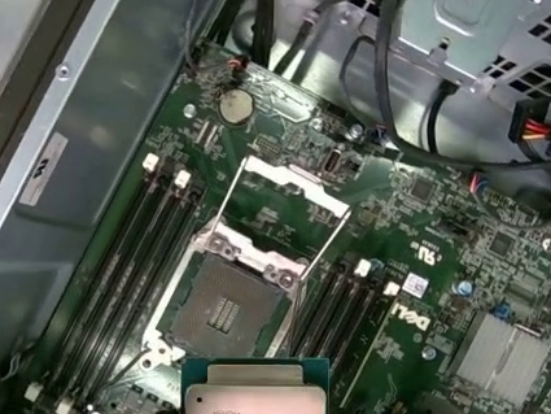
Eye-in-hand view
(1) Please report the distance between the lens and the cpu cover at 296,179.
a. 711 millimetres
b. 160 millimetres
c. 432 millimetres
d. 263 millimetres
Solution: d.
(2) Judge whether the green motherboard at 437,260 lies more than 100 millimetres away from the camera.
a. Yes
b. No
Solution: a.
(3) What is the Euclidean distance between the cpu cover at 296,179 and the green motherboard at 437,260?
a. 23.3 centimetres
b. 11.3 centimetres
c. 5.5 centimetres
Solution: b.
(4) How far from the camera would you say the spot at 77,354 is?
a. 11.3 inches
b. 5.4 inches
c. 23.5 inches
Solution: a.
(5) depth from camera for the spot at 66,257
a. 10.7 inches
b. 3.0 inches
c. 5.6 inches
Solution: a.
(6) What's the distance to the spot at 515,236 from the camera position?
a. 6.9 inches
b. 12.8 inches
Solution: b.
